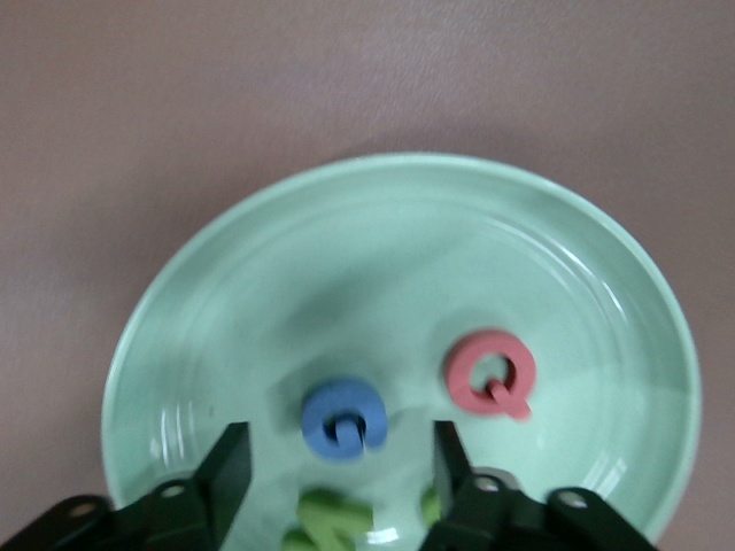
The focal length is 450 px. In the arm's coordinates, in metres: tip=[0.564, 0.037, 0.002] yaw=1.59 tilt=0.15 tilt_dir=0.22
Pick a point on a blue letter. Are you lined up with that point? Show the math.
Blue letter: at (343, 419)
Where the gripper would land: (340, 439)
Error right in the image ≈ 0.001 m
Error up in the image ≈ 0.009 m
Image right, in the arm's axes = (cos(yaw), sin(yaw)) = (cos(1.59), sin(1.59)) = (-0.019, 1.000)
Image up, in the arm's axes = (-sin(yaw), cos(yaw)) = (-1.000, -0.019)
Move = error right × image right + error up × image up = 0.001 × (-0.019, 1.000) + 0.009 × (-1.000, -0.019) = (-0.009, 0.001) m
New position = tip + move = (0.564, 0.037) + (-0.009, 0.001) = (0.555, 0.038) m
Length of the move = √((-0.009)² + 0.001²) = 0.009 m
Lined up (within 0.02 m)? 0.009 < 0.02, so yes
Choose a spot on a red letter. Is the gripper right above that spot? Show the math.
Red letter: at (490, 374)
Where the gripper would land: (340, 439)
Error right in the image ≈ 0.056 m
Error up in the image ≈ 0.022 m
Image right, in the arm's axes = (cos(yaw), sin(yaw)) = (cos(1.59), sin(1.59)) = (-0.019, 1.000)
Image up, in the arm's axes = (-sin(yaw), cos(yaw)) = (-1.000, -0.019)
Move = error right × image right + error up × image up = 0.056 × (-0.019, 1.000) + 0.022 × (-1.000, -0.019) = (-0.023, 0.056) m
New position = tip + move = (0.564, 0.037) + (-0.023, 0.056) = (0.541, 0.093) m
Length of the move = √((-0.023)² + 0.056²) = 0.061 m
Lined up (within 0.02 m)? 0.061 ≥ 0.02, so no
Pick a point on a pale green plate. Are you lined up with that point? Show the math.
Pale green plate: at (230, 287)
Where the gripper would land: (340, 439)
Error right in the image ≈ -0.035 m
Error up in the image ≈ 0.060 m
Image right, in the arm's axes = (cos(yaw), sin(yaw)) = (cos(1.59), sin(1.59)) = (-0.019, 1.000)
Image up, in the arm's axes = (-sin(yaw), cos(yaw)) = (-1.000, -0.019)
Move = error right × image right + error up × image up = -0.035 × (-0.019, 1.000) + 0.060 × (-1.000, -0.019) = (-0.059, -0.036) m
New position = tip + move = (0.564, 0.037) + (-0.059, -0.036) = (0.505, 0.001) m
Length of the move = √((-0.059)² + (-0.036)²) = 0.069 m
Lined up (within 0.02 m)? 0.069 ≥ 0.02, so no
